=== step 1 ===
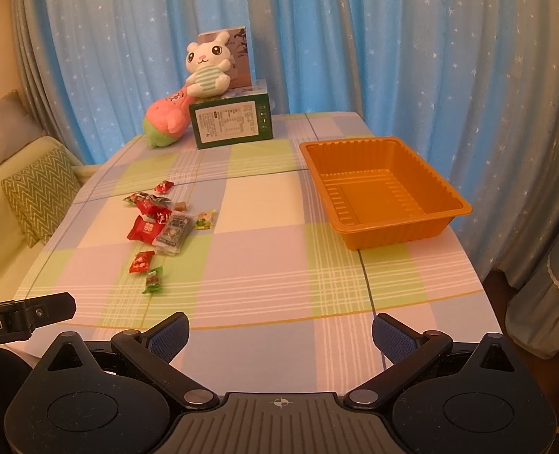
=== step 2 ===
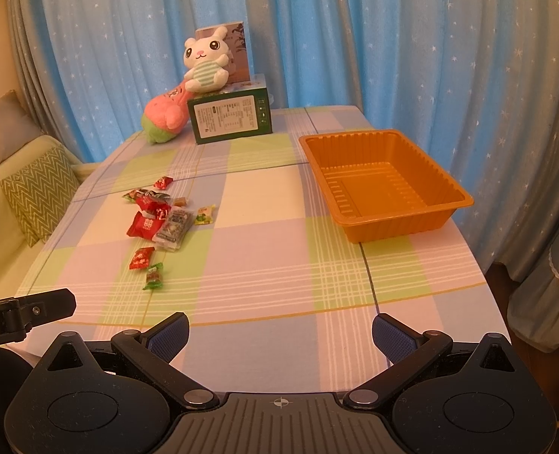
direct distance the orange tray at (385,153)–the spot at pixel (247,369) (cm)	48.7
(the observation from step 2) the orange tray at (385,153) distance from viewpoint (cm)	55.1
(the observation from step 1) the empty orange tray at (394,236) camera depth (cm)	37.2
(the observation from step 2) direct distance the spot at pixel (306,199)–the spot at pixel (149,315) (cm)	31.0
